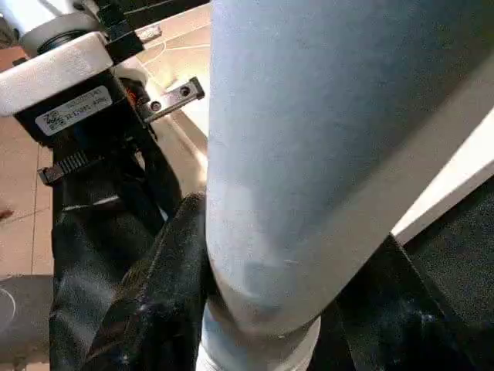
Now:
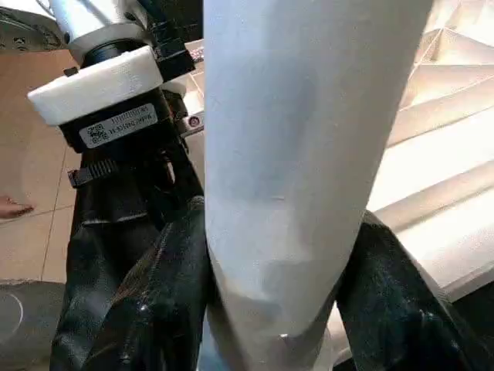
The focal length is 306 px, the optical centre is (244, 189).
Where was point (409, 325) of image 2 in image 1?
on the gripper
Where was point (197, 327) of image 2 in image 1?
on the gripper
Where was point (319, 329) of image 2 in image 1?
on the gripper
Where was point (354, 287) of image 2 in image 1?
on the gripper
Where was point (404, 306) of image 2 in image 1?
on the gripper
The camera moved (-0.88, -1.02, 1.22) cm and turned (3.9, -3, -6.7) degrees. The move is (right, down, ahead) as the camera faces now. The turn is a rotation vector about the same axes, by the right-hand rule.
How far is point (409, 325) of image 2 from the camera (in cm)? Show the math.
Same point in image 1: it moves with the camera, so can't triangulate
Estimated depth ≈ 6.4 cm
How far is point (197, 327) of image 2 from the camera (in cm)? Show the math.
Same point in image 1: it moves with the camera, so can't triangulate
Estimated depth ≈ 7.5 cm
